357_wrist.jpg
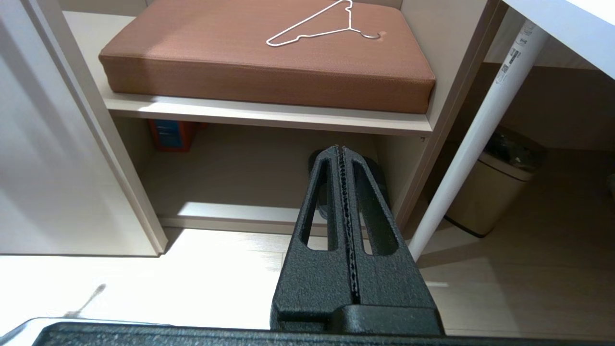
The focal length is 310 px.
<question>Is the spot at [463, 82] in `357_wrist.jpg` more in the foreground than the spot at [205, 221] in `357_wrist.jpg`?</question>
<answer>Yep</answer>
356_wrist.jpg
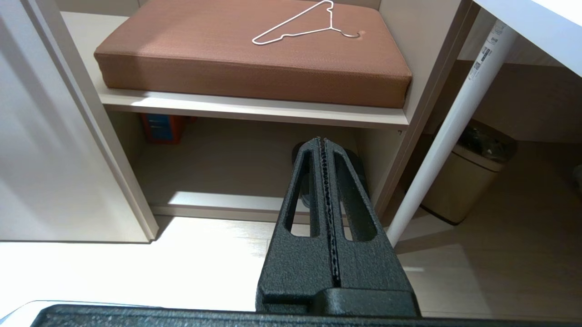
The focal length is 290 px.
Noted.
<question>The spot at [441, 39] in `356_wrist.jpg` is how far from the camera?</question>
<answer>It's 52.1 centimetres away.</answer>
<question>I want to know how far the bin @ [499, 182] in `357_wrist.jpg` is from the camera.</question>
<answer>Close to 82.7 centimetres.</answer>
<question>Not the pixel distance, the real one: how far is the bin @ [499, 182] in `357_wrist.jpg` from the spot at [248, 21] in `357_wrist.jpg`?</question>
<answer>I get 77.1 centimetres.</answer>
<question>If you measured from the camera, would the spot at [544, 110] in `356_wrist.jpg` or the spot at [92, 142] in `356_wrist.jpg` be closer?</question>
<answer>The spot at [92, 142] in `356_wrist.jpg` is in front.</answer>
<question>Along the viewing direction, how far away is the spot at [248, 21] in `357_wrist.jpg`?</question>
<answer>74.3 centimetres from the camera.</answer>
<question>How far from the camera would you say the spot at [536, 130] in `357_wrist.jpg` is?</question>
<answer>Depth: 125.8 centimetres.</answer>
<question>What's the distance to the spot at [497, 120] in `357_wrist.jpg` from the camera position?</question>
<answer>Close to 51.0 centimetres.</answer>
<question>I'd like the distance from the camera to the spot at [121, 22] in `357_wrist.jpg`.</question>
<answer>Approximately 90.5 centimetres.</answer>
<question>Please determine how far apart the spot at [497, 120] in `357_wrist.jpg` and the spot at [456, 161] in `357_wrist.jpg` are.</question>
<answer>Around 11.0 centimetres, point to point.</answer>
